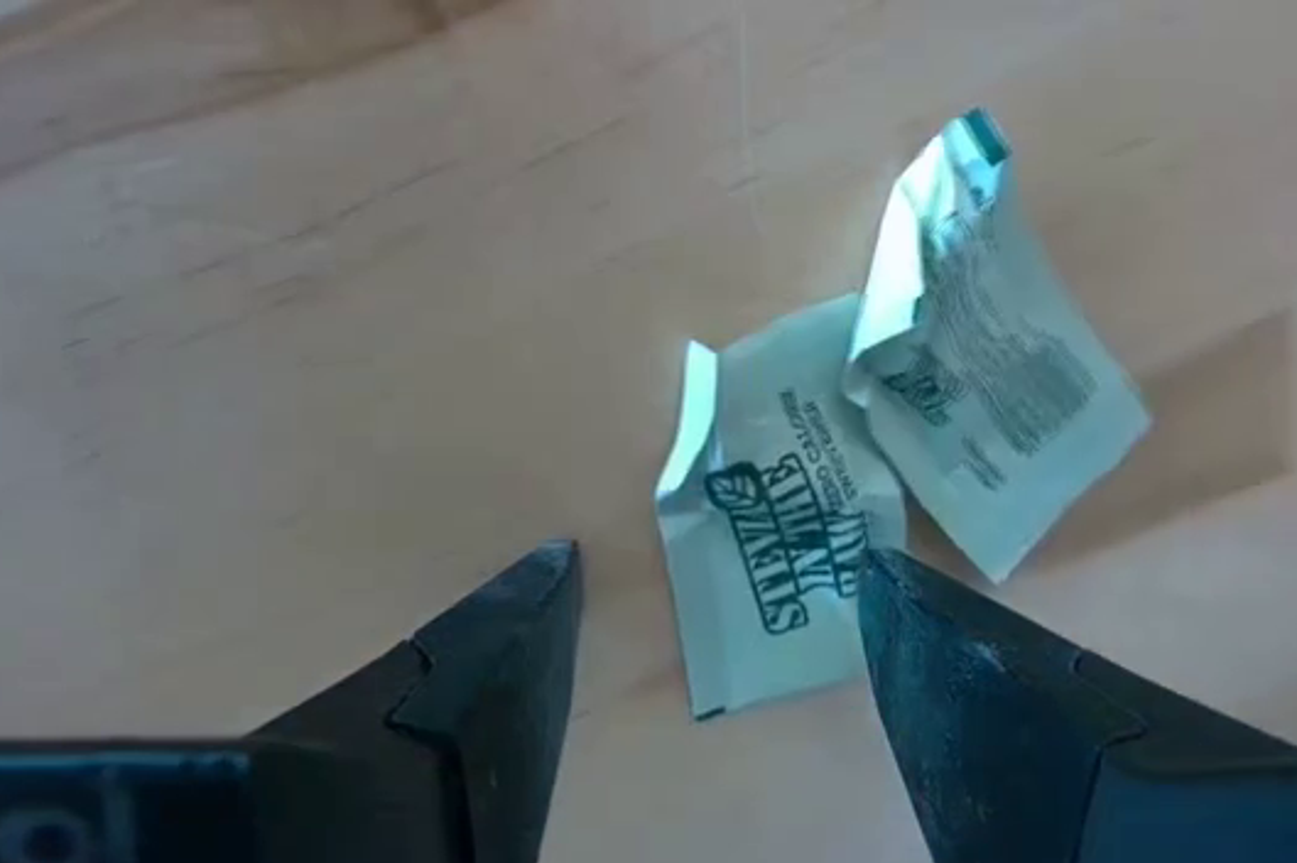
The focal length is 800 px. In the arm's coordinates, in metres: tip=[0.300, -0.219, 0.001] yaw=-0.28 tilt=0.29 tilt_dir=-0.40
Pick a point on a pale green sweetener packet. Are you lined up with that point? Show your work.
Pale green sweetener packet: pixel (778, 489)
Where the gripper would land: (729, 587)
Error right in the image: about 0.005 m
Error up in the image: about 0.015 m
Image right, in the arm's axes = (cos(yaw), sin(yaw)) = (cos(-0.28), sin(-0.28)) = (0.961, -0.276)
Image up, in the arm's axes = (-sin(yaw), cos(yaw)) = (0.276, 0.961)
Move = error right * image right + error up * image up = 0.005 * (0.961, -0.276) + 0.015 * (0.276, 0.961) = (0.009, 0.013) m
Goal = tip + move = (0.300, -0.219) + (0.009, 0.013) = (0.309, -0.206) m
Length of the move = sqrt(0.009^2 + 0.013^2) = 0.016 m
Lined up (within 0.02 m)? 0.016 < 0.02, so yes
